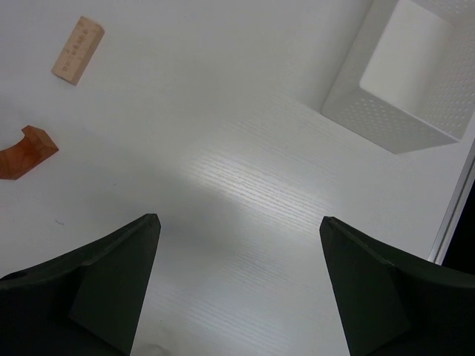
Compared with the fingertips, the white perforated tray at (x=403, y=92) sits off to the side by 21.9cm right.
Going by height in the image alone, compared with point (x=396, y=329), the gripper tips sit higher.
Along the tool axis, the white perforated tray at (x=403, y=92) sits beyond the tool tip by 26.0cm.
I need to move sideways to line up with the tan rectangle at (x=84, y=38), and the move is 17.7cm left.
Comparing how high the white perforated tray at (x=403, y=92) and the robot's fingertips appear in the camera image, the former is higher.
